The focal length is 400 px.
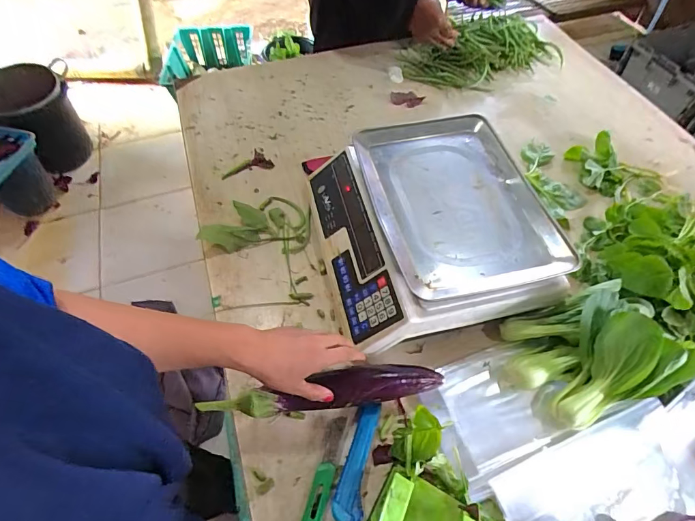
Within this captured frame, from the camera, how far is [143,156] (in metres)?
1.721

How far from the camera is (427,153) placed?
0.629 m

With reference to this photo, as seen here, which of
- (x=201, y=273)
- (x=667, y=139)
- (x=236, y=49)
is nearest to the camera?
(x=667, y=139)

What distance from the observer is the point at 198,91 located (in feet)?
2.807

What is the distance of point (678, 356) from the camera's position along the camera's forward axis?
0.456 meters

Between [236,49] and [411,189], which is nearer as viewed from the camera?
[411,189]

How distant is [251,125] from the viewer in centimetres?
78.6

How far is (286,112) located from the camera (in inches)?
32.07

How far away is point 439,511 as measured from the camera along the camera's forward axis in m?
0.442

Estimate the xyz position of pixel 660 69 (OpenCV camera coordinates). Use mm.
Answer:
(1618, -989, 2047)

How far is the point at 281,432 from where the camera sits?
49.4 cm

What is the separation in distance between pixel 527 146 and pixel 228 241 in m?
0.611

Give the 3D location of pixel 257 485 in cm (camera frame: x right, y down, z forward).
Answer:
(-10.6, 26.4, 46.5)

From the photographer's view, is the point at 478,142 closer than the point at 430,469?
No

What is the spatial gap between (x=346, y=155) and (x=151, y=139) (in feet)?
4.670

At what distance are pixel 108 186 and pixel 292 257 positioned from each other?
1.414 meters

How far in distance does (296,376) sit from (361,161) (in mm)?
351

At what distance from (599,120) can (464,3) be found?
0.422 m

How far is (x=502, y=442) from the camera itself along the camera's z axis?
495 mm

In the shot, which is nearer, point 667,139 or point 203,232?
point 203,232

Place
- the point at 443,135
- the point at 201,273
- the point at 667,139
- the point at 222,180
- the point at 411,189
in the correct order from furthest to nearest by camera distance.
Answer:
the point at 201,273 > the point at 667,139 > the point at 222,180 > the point at 443,135 > the point at 411,189

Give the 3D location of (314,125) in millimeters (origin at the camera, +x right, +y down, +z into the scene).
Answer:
(-66, -273, 803)

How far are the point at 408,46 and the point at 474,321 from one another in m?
0.725
